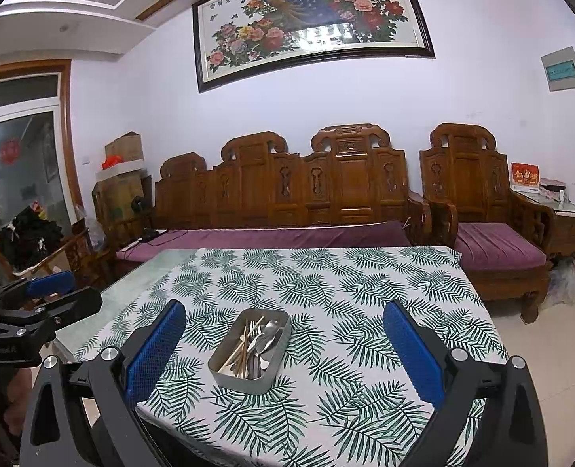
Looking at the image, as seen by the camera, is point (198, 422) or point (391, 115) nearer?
point (198, 422)

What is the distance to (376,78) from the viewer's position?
4.282ft

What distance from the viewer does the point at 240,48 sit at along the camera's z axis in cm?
146.3

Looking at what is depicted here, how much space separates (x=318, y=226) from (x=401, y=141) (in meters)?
0.802

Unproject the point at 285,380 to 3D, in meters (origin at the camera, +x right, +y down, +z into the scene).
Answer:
(-0.002, 0.288, 0.415)

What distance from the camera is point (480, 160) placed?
1193 mm

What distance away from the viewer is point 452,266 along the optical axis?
689mm

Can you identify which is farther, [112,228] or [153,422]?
[112,228]

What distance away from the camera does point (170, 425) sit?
30.6 cm

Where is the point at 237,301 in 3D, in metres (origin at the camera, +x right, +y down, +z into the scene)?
(-0.149, 0.204, 0.703)

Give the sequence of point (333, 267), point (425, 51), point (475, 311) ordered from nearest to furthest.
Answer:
1. point (475, 311)
2. point (333, 267)
3. point (425, 51)

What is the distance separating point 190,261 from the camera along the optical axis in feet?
3.392

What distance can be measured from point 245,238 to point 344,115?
1052 mm

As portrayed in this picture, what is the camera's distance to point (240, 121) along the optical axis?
5.548 ft

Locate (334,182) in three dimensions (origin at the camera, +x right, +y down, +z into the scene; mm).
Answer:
(310, -333, 1561)

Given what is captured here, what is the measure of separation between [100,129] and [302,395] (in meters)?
2.837

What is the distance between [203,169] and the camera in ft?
6.183

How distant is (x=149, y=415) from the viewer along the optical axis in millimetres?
320

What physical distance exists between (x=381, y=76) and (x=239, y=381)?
175.2 centimetres

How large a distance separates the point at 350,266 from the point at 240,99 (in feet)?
4.942

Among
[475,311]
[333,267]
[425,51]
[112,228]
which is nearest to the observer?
[475,311]

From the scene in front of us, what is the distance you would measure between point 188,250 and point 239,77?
4.420ft

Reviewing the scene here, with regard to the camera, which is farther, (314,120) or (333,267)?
(314,120)
